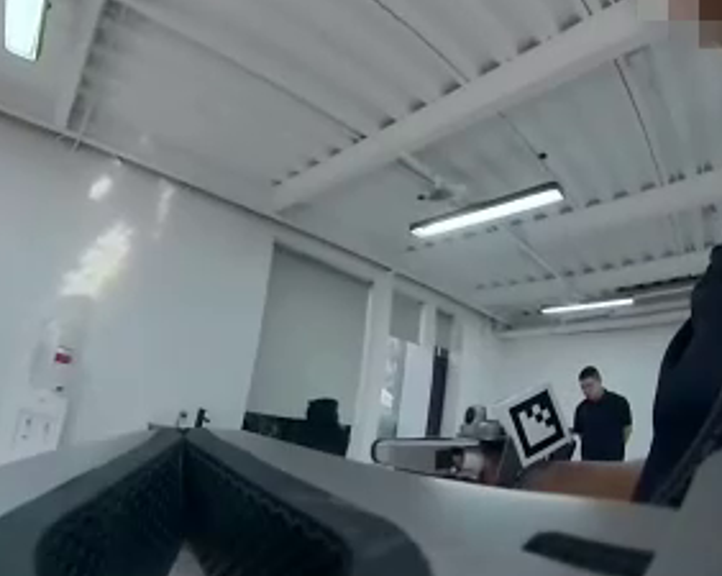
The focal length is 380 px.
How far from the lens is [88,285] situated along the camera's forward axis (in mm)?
2253

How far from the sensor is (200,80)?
198.4 cm

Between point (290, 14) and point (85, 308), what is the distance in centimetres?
230.6

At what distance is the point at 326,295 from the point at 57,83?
3.247 meters

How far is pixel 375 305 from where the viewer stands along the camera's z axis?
4739mm

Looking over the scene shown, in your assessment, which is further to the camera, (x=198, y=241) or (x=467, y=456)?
(x=198, y=241)

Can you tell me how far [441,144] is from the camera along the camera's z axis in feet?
8.792

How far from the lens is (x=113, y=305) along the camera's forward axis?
7.841 ft

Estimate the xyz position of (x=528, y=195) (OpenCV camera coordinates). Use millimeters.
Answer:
(1089, -551, 2590)

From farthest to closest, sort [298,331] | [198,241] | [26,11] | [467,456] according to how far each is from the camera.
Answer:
[298,331], [198,241], [26,11], [467,456]

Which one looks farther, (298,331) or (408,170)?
(298,331)

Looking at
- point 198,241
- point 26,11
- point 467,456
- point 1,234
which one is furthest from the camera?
point 198,241

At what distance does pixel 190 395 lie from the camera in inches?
110.46

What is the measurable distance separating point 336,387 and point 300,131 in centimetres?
269.0

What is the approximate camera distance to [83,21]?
1.238 metres

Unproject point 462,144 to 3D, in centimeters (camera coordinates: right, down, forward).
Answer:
(72.0, -93.1, 268.0)

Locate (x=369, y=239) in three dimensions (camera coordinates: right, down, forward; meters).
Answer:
(0.105, -0.515, 4.312)

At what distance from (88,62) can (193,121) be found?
84.2 centimetres

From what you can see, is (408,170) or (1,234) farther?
(408,170)

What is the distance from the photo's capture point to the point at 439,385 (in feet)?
18.011

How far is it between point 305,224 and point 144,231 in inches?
61.11

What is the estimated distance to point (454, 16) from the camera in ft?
5.538

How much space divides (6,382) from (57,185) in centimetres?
151.0
